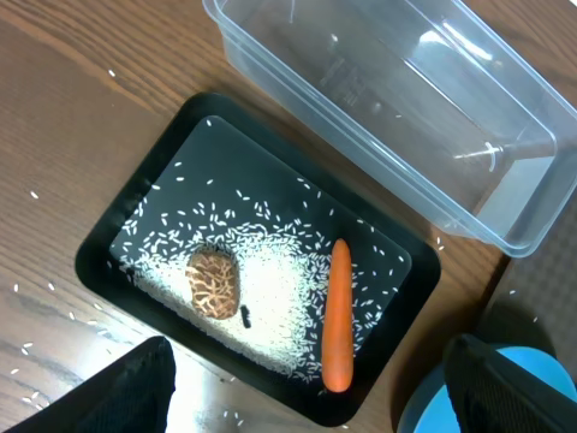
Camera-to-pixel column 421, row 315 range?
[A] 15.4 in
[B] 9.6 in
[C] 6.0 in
[A] 15.4 in
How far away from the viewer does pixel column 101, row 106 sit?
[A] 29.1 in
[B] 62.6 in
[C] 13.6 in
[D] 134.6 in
[C] 13.6 in
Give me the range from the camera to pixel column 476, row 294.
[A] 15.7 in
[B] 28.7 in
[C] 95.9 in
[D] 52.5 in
[A] 15.7 in
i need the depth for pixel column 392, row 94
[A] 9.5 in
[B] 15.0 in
[B] 15.0 in
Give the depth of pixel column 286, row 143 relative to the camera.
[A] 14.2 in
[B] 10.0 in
[A] 14.2 in
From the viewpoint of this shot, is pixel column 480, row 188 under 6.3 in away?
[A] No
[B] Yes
[A] No
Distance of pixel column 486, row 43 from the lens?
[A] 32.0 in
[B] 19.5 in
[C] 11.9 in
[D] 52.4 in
[C] 11.9 in
